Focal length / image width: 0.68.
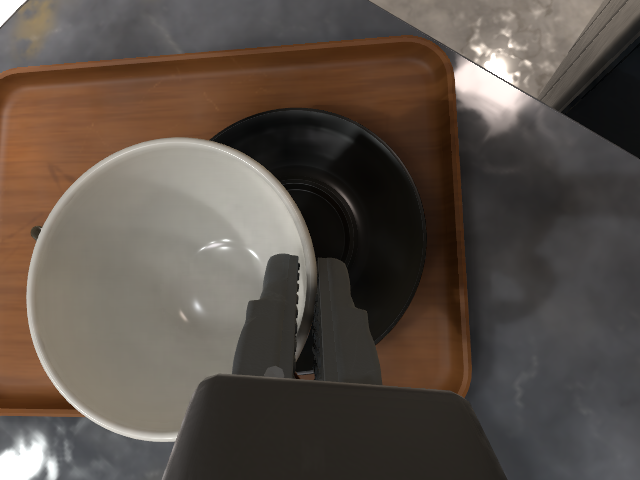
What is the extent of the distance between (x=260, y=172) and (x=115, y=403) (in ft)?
0.322

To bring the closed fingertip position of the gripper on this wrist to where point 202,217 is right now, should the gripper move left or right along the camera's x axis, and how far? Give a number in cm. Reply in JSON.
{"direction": "left", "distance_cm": 5.0}

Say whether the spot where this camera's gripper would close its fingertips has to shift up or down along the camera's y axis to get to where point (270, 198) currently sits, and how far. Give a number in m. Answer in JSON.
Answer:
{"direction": "up", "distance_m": 0.030}

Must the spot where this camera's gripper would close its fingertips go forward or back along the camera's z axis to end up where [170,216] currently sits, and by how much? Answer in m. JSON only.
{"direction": "forward", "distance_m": 0.034}

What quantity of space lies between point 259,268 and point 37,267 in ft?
0.295

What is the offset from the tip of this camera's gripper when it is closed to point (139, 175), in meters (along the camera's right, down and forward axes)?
(-0.066, -0.039, 0.006)

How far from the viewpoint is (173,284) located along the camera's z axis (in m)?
0.213

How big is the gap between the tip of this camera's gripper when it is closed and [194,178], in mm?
64

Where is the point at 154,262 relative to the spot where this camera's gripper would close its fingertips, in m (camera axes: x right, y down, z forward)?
(-0.073, -0.003, 0.040)

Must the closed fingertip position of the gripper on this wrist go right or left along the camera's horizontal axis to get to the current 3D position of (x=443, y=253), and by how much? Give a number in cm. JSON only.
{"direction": "right", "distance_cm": 7.9}

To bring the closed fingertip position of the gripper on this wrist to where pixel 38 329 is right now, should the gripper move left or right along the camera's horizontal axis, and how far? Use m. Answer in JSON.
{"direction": "left", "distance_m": 0.094}

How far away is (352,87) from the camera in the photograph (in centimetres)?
28.2

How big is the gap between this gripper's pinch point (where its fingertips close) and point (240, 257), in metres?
0.057

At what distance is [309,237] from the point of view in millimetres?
148

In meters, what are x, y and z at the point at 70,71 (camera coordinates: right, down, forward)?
(-0.169, -0.114, 0.297)

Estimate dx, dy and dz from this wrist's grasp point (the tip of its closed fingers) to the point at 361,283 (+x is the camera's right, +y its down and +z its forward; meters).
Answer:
(0.030, 0.012, 0.089)

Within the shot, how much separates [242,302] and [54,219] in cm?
8.7

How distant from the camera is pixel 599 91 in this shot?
44.9 centimetres

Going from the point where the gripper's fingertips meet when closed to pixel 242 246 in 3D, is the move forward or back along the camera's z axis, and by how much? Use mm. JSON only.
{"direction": "forward", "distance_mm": 45}

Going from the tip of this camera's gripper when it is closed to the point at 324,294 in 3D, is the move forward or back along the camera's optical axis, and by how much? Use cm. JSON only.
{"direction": "back", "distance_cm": 3.1}
